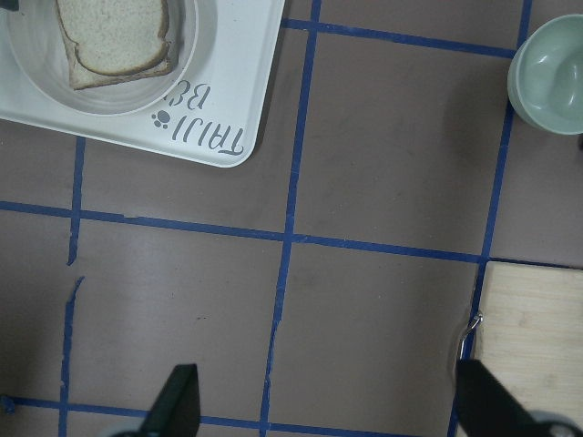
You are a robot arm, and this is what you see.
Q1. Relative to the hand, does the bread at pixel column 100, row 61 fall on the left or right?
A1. left

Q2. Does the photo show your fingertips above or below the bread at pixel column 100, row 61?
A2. Below.

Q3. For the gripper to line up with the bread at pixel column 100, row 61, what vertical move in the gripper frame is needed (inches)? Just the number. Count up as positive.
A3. 7.5

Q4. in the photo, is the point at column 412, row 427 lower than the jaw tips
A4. Yes.

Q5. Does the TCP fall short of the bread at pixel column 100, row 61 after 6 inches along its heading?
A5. Yes.

